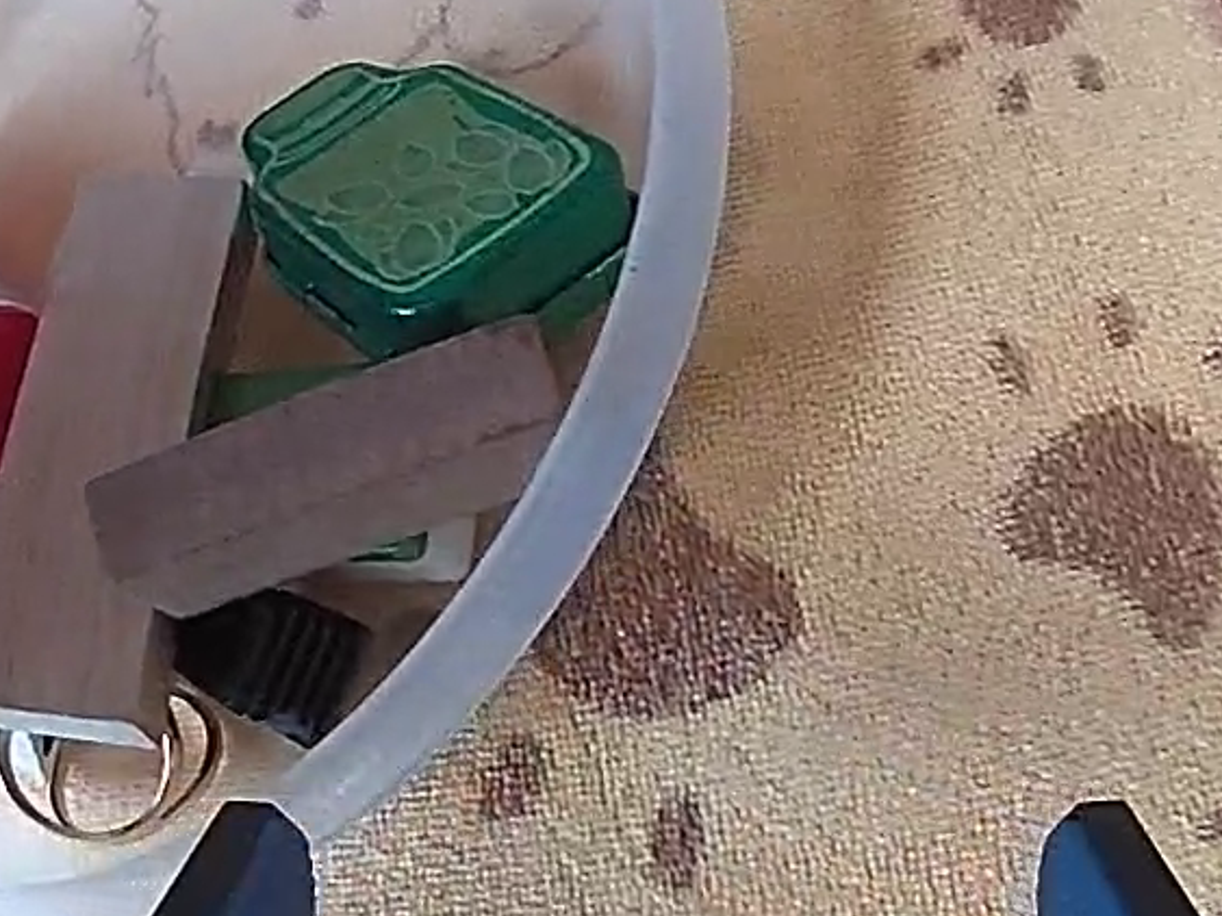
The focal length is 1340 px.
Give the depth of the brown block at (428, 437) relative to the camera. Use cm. 15.6 cm
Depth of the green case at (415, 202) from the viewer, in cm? 17.9 cm
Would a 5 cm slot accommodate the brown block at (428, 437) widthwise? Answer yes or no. Yes
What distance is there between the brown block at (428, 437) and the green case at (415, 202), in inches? 1.6 in
